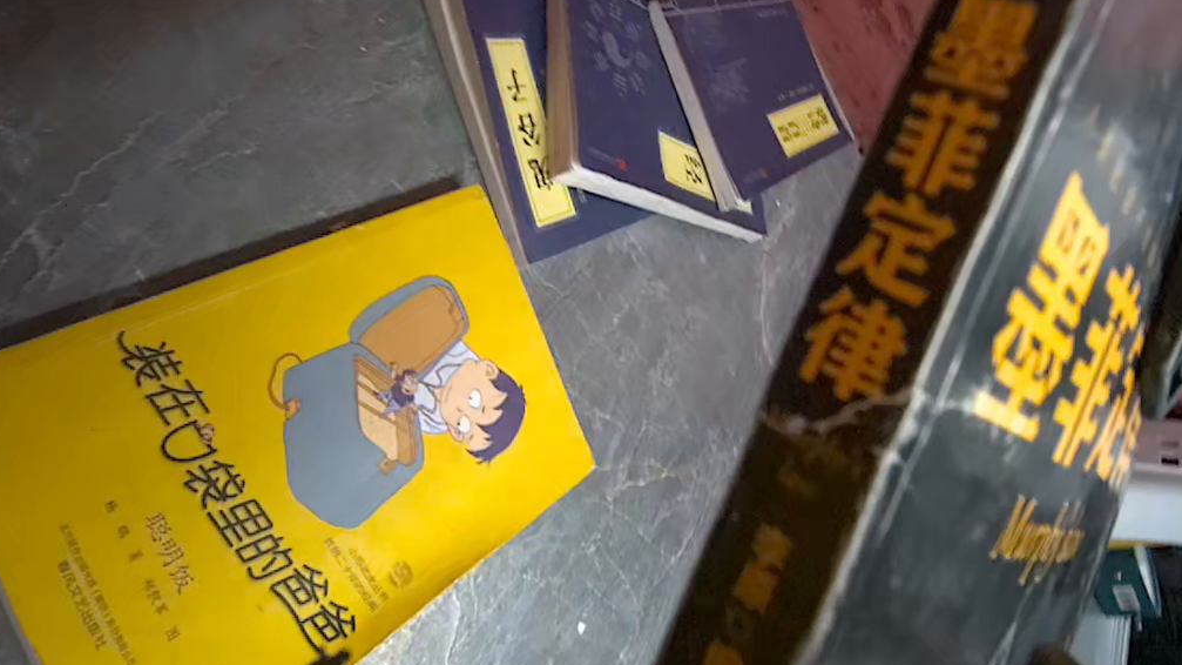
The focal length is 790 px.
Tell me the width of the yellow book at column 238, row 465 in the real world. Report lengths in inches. 5.6 inches
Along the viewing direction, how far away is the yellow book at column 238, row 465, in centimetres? 28.5 centimetres
